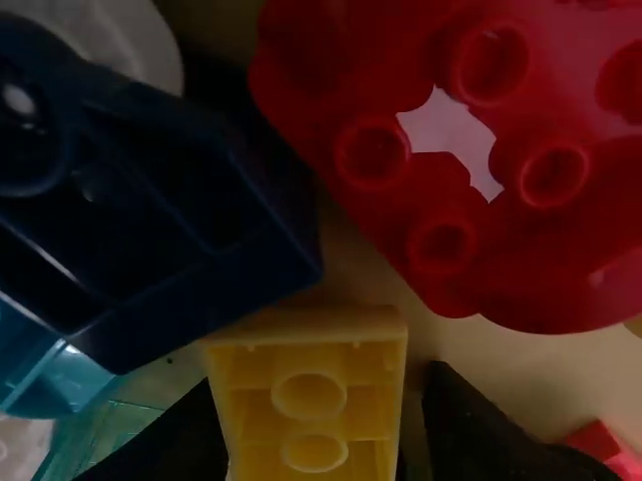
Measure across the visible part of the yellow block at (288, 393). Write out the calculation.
Physical size ≈ 3.5 cm
Edge pixels: (213, 393), (401, 393)
Size in pixels = 401 - 213 = 188 px
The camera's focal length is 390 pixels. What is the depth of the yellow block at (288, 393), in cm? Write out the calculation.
Depth = focal length * physical size / size in pixels = 390 * 3.5 / 188 = 7.3 cm
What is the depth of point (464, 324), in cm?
9.0
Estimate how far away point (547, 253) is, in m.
0.051
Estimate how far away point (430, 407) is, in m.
0.090
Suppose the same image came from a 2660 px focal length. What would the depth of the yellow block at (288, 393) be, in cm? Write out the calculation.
Depth = focal length * physical size / size in pixels = 2660 * 3.5 / 188 = 49.5 cm
